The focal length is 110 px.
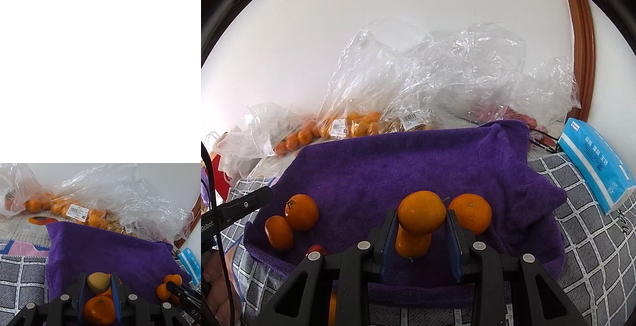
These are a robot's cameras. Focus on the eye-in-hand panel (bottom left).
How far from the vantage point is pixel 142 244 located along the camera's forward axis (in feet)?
1.010

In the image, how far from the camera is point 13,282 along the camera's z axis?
0.118 meters

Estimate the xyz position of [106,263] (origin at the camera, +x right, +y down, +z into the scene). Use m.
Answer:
(0.011, 0.038, 0.223)

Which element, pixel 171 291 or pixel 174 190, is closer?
pixel 171 291

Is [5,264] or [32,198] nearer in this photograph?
[5,264]

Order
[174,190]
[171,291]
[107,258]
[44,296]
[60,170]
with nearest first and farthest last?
[44,296], [171,291], [107,258], [60,170], [174,190]

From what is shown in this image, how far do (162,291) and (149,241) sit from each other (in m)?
0.164

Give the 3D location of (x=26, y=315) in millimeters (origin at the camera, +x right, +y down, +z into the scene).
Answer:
(-47, 46, 51)

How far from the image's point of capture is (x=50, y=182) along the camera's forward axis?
30.2cm

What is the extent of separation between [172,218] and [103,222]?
0.209 metres

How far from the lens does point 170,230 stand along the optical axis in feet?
1.115

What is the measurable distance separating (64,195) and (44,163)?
14.4 centimetres

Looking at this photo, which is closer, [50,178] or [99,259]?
[99,259]

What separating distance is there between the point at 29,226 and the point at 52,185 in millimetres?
176

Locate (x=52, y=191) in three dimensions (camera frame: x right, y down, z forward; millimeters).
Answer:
(-139, -156, 285)

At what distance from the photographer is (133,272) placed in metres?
0.234

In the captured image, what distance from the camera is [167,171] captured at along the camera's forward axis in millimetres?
346

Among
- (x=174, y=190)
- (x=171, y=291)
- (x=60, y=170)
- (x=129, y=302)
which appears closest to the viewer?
(x=129, y=302)

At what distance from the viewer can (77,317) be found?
63 millimetres

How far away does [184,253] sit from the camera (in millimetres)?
374

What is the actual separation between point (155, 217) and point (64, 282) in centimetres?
31.8

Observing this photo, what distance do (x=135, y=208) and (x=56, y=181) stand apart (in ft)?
0.871

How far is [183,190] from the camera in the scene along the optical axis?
418 mm
